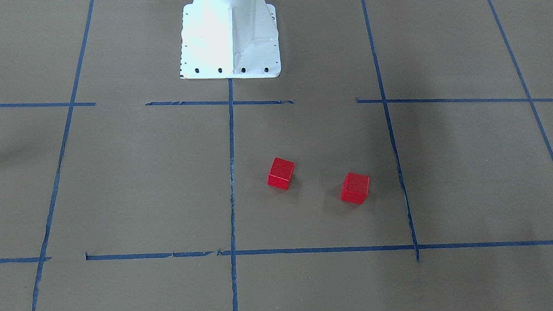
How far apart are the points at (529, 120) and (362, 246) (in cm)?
59.3
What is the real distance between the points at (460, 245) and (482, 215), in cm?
10.0
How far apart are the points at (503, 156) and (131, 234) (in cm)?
90.8
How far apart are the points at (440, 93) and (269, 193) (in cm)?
55.4
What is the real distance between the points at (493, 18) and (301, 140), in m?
0.759
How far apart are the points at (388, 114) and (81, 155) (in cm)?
76.8
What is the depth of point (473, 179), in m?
0.931
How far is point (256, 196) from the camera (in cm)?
88.9
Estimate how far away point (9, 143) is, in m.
0.922
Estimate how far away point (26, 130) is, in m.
0.936
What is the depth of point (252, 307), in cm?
78.7
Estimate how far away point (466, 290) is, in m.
0.822
